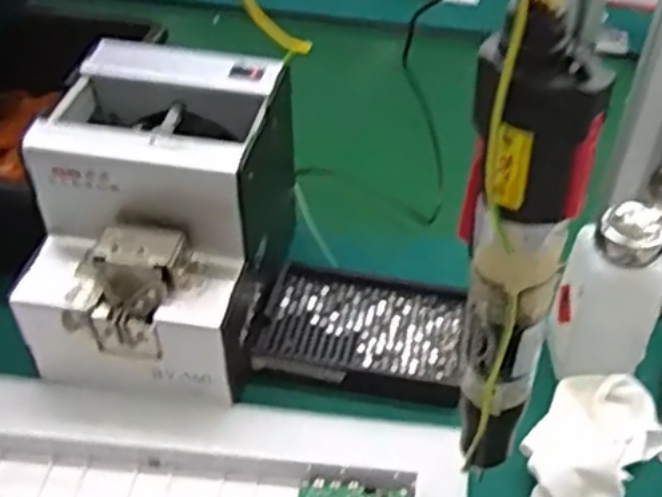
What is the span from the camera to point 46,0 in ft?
3.313

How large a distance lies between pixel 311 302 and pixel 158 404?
0.125 metres

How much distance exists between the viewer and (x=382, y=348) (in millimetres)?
526

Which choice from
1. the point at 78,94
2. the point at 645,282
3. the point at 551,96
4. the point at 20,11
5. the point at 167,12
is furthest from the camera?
the point at 167,12

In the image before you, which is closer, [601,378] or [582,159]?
[582,159]

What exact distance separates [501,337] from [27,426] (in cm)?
32.0

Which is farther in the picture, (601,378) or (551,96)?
(601,378)

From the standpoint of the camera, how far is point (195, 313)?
456 millimetres

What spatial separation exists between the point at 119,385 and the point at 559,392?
284mm

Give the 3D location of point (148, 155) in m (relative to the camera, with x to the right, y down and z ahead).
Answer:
(-0.103, -0.052, 0.467)

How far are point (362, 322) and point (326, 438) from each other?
9.6cm

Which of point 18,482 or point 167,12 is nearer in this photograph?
point 18,482

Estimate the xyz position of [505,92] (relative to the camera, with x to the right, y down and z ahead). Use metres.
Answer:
(0.055, -0.048, 0.247)

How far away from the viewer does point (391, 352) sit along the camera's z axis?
0.522 m

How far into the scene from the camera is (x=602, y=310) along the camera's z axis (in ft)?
1.550

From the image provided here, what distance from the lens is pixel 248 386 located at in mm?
508

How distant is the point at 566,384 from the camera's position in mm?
502

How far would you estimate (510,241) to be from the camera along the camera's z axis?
28.1 cm

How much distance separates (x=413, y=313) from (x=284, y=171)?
5.36 inches

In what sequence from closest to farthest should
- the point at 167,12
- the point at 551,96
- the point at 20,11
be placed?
the point at 551,96 → the point at 20,11 → the point at 167,12

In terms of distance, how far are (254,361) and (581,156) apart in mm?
309

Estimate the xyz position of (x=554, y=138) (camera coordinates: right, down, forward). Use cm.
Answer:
(7.1, -3.5, 25.0)

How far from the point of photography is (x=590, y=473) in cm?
43.5
